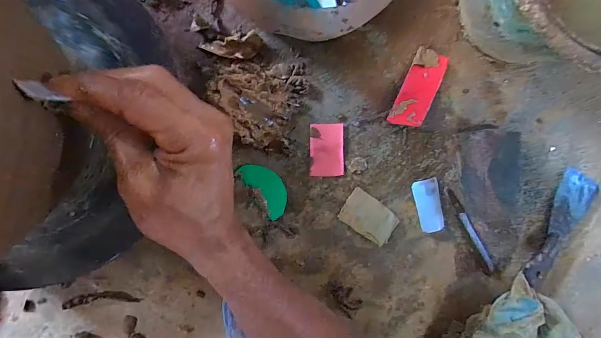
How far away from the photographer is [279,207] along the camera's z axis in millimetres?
453

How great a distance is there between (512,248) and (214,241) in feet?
1.548

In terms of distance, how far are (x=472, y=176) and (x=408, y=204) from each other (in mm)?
94

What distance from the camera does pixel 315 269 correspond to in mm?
474

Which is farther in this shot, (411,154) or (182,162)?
(411,154)

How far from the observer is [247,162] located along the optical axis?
1.472ft

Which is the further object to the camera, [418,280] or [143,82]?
[418,280]

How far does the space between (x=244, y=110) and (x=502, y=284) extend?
449 mm

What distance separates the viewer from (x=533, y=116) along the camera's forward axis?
49.6 centimetres

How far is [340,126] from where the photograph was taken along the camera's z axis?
0.456 meters

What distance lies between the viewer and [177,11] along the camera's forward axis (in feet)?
1.383

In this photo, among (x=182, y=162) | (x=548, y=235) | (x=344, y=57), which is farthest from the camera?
(x=548, y=235)

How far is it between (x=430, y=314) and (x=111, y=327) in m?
0.450

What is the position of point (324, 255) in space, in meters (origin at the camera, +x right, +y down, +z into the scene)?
(0.035, 0.123, 0.476)

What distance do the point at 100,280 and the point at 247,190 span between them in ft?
0.737

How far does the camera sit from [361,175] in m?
0.470

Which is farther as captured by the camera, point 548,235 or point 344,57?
point 548,235

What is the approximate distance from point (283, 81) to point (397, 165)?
7.80 inches

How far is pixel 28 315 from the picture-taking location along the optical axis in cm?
43.5

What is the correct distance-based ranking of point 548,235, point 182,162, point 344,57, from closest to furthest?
point 182,162 < point 344,57 < point 548,235

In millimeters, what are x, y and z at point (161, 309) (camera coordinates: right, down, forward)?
(-188, 190, 453)

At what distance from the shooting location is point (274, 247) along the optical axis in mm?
461

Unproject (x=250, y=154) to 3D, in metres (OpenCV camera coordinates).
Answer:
(-0.068, -0.020, 0.448)
